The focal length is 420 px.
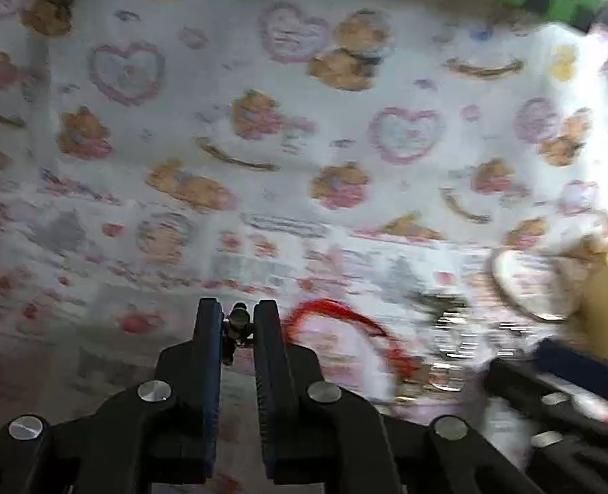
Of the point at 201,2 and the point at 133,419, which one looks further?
the point at 201,2

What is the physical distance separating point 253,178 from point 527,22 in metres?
0.152

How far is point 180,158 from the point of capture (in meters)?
0.190

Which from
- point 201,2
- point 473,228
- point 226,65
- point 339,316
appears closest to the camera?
point 201,2

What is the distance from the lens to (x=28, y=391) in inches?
4.75

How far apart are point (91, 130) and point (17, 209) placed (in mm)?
62

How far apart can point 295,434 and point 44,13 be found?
18.0 cm

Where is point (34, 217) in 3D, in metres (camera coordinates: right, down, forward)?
(-0.137, -0.013, 0.179)

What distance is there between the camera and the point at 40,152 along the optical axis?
0.181 m

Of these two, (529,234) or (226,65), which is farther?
(529,234)

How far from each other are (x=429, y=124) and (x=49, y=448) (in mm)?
189

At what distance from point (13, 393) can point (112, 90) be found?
0.135 meters

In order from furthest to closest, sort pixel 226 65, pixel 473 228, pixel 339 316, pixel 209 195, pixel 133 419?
1. pixel 473 228
2. pixel 209 195
3. pixel 339 316
4. pixel 226 65
5. pixel 133 419

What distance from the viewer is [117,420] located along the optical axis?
0.224 ft

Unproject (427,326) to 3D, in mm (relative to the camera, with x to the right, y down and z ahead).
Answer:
(60, 39, 191)

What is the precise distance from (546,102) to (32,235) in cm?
26.3

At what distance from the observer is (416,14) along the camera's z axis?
0.145 m

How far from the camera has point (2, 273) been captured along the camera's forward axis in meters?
0.152

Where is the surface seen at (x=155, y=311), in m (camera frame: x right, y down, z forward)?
(-0.060, 0.027, 0.161)

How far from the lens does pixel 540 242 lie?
24.6 centimetres

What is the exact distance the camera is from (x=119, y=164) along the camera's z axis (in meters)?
0.190

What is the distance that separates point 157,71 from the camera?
156 millimetres
